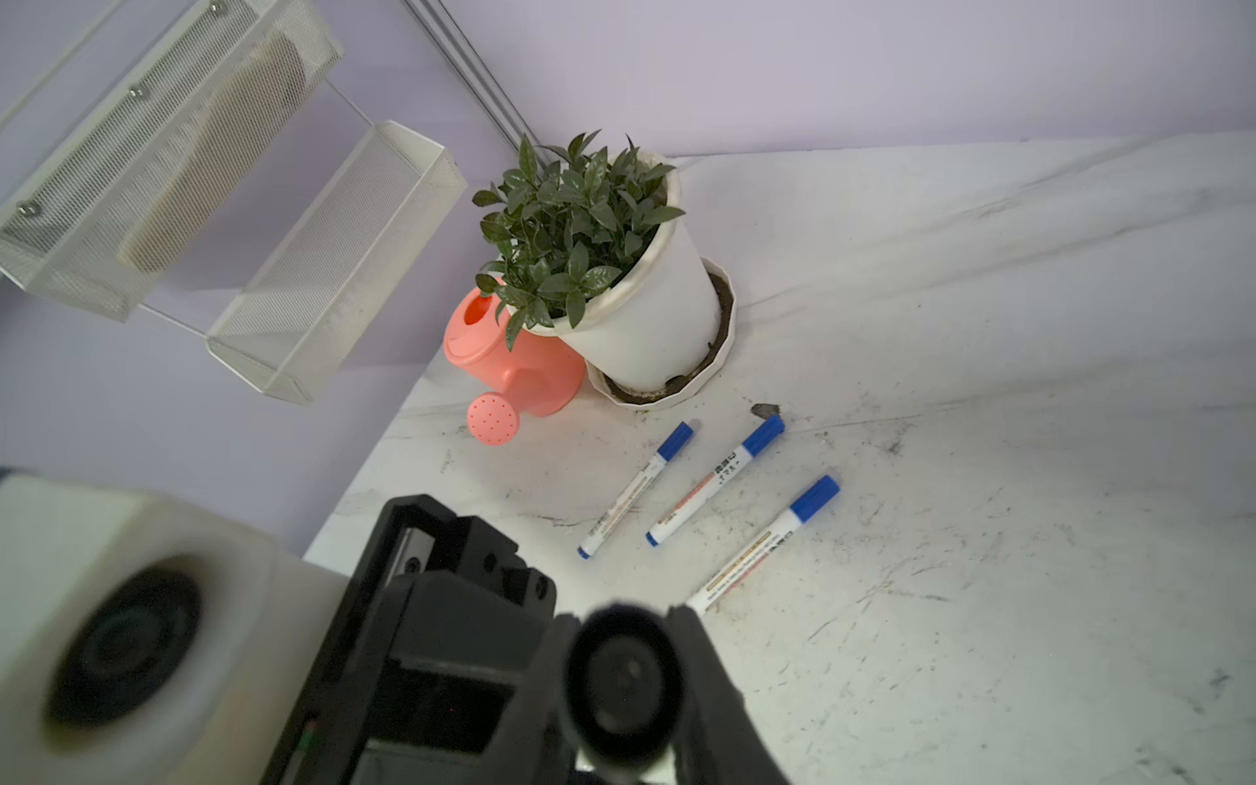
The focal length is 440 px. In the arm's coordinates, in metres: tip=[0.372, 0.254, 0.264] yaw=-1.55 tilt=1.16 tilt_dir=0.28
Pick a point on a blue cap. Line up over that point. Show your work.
Blue cap: pixel (774, 426)
Going straight down, the gripper lands at: (824, 694)
Offset right in the picture: about 0.006 m (measured parallel to the ground, though from here the point appears left of the landing spot)
Offset up in the picture: about 0.159 m
Picture right, in the arm's axes = (cos(yaw), sin(yaw)) = (cos(-1.55), sin(-1.55)) = (0.021, -1.000)
Picture up, in the arm's axes = (-sin(yaw), cos(yaw)) = (1.000, 0.021)
Move = offset right * picture right + offset up * picture up = 0.006 * (0.021, -1.000) + 0.159 * (1.000, 0.021) = (0.159, -0.003) m
Target = tip + move = (0.372, 0.254) + (0.159, -0.003) = (0.531, 0.251) m
Distance to move = sqrt(0.159^2 + (-0.003)^2) = 0.159 m
Lined up already (within 0.02 m)? 0.159 >= 0.02, so no
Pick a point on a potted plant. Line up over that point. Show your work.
Potted plant: pixel (599, 279)
Going straight down, the gripper lands at: (824, 694)
Offset right in the picture: about -0.054 m
Offset up in the picture: about 0.193 m
Picture right, in the arm's axes = (cos(yaw), sin(yaw)) = (cos(-1.55), sin(-1.55)) = (0.021, -1.000)
Picture up, in the arm's axes = (-sin(yaw), cos(yaw)) = (1.000, 0.021)
Move = offset right * picture right + offset up * picture up = -0.054 * (0.021, -1.000) + 0.193 * (1.000, 0.021) = (0.192, 0.058) m
Target = tip + move = (0.372, 0.254) + (0.192, 0.058) = (0.564, 0.312) m
Distance to move = sqrt(0.192^2 + 0.058^2) = 0.201 m
Lined up already (within 0.02 m)? 0.201 >= 0.02, so no
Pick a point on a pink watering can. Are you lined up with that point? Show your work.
Pink watering can: pixel (534, 374)
Going straight down, the gripper lands at: (824, 694)
Offset right in the picture: about -0.190 m
Offset up in the picture: about 0.237 m
Picture right, in the arm's axes = (cos(yaw), sin(yaw)) = (cos(-1.55), sin(-1.55)) = (0.021, -1.000)
Picture up, in the arm's axes = (-sin(yaw), cos(yaw)) = (1.000, 0.021)
Move = offset right * picture right + offset up * picture up = -0.190 * (0.021, -1.000) + 0.237 * (1.000, 0.021) = (0.233, 0.195) m
Target = tip + move = (0.372, 0.254) + (0.233, 0.195) = (0.605, 0.449) m
Distance to move = sqrt(0.233^2 + 0.195^2) = 0.304 m
Lined up (within 0.02 m)? 0.304 >= 0.02, so no
